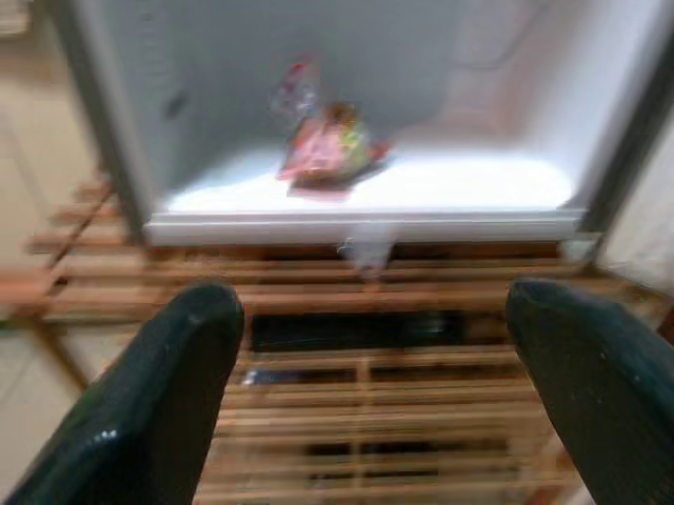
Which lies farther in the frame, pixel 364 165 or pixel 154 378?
pixel 364 165

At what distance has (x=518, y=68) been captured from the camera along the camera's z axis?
43.6 cm

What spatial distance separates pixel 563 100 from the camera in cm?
36.0

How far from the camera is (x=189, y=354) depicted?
0.07 meters

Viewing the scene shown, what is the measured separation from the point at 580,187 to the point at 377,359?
26.9cm

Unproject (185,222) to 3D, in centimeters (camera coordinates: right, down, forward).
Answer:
(-12.7, -2.5, 35.0)

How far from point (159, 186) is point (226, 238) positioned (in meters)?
0.07

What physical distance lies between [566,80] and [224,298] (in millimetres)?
376

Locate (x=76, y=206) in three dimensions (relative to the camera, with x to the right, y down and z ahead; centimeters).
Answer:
(-25.8, -4.5, 41.3)

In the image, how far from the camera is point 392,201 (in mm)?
362

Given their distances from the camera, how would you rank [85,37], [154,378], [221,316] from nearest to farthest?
1. [154,378]
2. [221,316]
3. [85,37]

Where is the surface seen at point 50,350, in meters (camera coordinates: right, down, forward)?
(-0.258, 0.087, 0.376)

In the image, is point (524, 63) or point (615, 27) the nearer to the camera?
point (615, 27)

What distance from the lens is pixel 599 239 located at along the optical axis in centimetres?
33.0

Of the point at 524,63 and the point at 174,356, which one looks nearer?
the point at 174,356

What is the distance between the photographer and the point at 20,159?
79.7 centimetres

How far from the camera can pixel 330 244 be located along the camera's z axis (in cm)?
36.6

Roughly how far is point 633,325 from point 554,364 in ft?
0.06

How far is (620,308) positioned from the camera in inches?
2.97

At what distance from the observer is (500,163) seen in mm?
416

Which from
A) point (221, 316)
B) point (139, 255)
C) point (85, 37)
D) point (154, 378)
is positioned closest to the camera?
point (154, 378)

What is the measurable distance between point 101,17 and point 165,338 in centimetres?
28.1

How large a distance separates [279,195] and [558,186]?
23.7 cm
